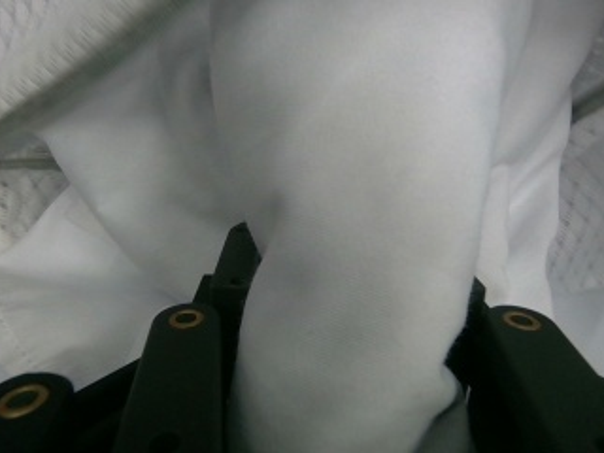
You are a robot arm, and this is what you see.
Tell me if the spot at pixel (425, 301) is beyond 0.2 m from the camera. No
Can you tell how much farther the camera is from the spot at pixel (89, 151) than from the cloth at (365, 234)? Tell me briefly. 0.067 m.
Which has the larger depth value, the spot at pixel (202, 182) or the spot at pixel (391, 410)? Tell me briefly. That would be the spot at pixel (202, 182).
